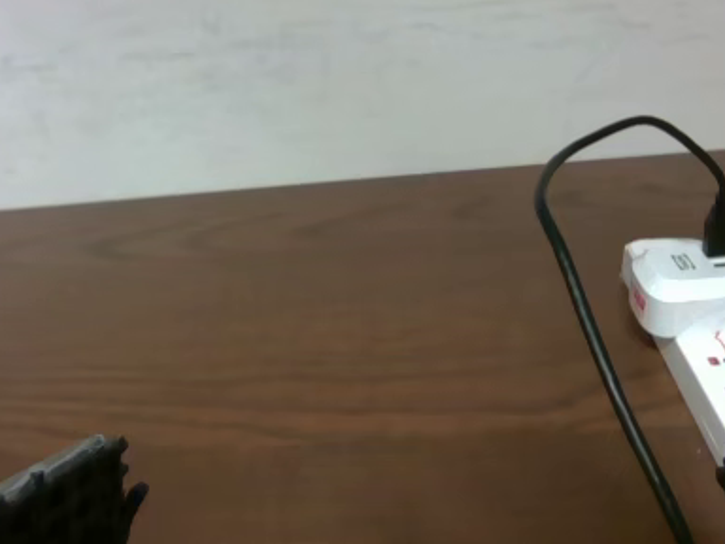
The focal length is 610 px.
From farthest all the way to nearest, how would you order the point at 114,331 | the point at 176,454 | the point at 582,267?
the point at 114,331 → the point at 582,267 → the point at 176,454

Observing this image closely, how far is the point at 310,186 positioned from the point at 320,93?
0.313 ft

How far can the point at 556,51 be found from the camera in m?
0.542

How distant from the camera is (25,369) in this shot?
17.29 inches

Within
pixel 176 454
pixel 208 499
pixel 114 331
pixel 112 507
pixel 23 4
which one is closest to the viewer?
pixel 112 507

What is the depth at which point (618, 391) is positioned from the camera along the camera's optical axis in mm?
321

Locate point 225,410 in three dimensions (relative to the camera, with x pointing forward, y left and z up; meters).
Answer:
(0.367, 0.079, -0.081)

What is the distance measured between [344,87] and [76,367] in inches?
13.00

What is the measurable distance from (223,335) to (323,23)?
0.296 metres

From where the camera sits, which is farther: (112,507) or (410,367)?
(410,367)

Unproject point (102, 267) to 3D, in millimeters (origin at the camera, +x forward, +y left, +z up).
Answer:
(554, 224, 4)

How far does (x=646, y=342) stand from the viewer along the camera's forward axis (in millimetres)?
351

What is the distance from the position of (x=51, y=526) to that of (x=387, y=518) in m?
0.225

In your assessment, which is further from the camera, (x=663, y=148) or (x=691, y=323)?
(x=663, y=148)

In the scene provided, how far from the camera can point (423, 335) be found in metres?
0.393

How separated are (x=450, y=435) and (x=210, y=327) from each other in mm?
202

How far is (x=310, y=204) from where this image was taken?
595 millimetres

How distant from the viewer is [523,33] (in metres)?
0.537

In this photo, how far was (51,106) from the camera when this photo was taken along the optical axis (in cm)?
61.2

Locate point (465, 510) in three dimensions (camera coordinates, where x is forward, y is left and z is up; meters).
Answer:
(0.280, -0.048, -0.110)

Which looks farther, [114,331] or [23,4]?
[23,4]

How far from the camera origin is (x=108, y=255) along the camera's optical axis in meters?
0.571

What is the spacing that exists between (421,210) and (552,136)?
15.8cm
